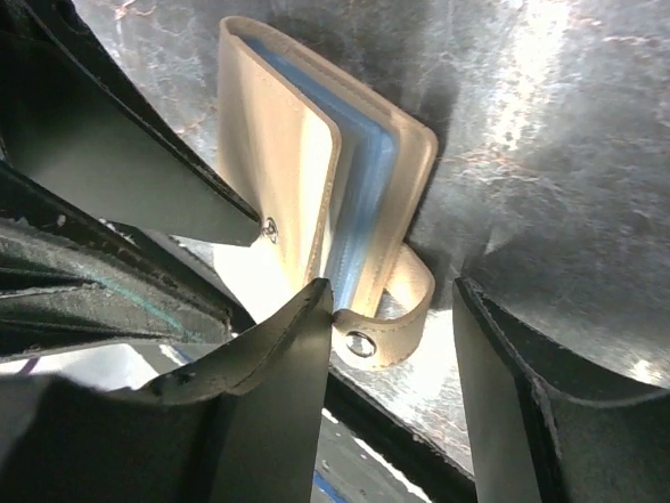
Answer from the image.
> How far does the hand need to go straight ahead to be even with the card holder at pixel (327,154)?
11 millimetres.
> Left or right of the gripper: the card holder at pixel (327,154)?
Left.
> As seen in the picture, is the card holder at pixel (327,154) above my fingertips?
Yes.
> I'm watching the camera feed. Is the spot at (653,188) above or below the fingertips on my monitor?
Above.
